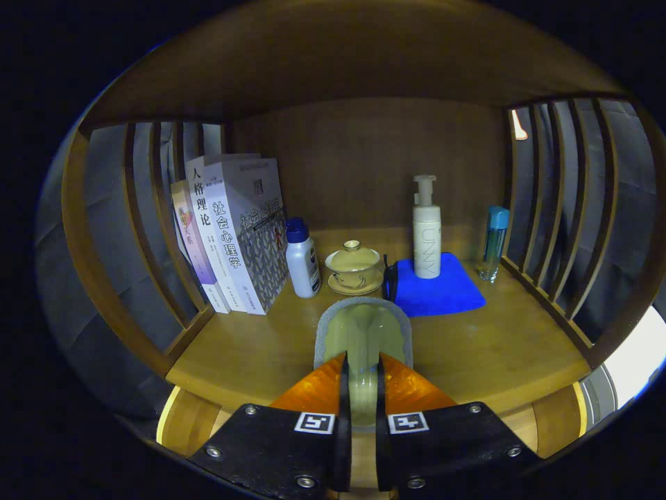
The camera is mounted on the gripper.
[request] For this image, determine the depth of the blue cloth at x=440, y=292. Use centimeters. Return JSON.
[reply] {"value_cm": 28.6}
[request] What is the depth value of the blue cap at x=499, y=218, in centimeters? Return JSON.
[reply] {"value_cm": 26.9}
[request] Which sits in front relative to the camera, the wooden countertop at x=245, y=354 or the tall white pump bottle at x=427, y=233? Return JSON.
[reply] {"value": "wooden countertop"}
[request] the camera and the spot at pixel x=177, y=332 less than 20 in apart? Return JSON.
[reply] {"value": true}
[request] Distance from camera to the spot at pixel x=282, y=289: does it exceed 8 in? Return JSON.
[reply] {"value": true}
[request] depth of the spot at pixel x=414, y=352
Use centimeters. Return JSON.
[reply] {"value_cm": 21.7}
